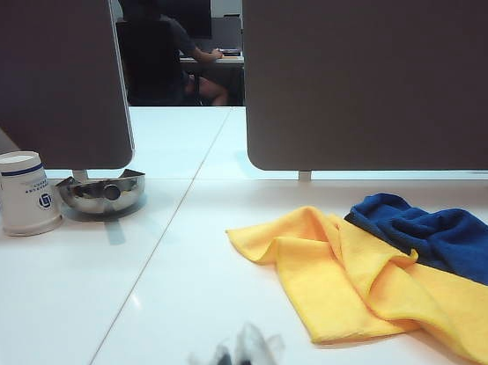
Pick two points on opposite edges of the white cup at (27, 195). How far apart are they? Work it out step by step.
Physical span ≈ 11.1 cm
Opposite edges: (19, 151), (34, 233)
Span in the image = √((34 - 19)² + (233 - 151)²) = 83 px
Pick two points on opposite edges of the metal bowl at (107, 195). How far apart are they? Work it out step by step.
Physical span ≈ 4.8 cm
Opposite edges: (100, 180), (105, 214)
Span in the image = √((105 - 100)² + (214 - 180)²) = 34 px
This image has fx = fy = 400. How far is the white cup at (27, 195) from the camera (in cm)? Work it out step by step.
Distance from the camera = focal length × physical span / span in the image = 400 × 11.1 / 83 = 53.5 cm
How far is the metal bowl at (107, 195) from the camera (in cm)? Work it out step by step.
Distance from the camera = focal length × physical span / span in the image = 400 × 4.8 / 34 = 56.5 cm
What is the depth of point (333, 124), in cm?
66.1
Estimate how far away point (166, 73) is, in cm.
306.2
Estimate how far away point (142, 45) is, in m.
2.93
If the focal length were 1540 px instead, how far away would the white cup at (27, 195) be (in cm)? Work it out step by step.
Distance from the camera = focal length × physical span / span in the image = 1540 × 11.1 / 83 = 206.0 cm
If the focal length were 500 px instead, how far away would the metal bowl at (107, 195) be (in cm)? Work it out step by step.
Distance from the camera = focal length × physical span / span in the image = 500 × 4.8 / 34 = 70.6 cm
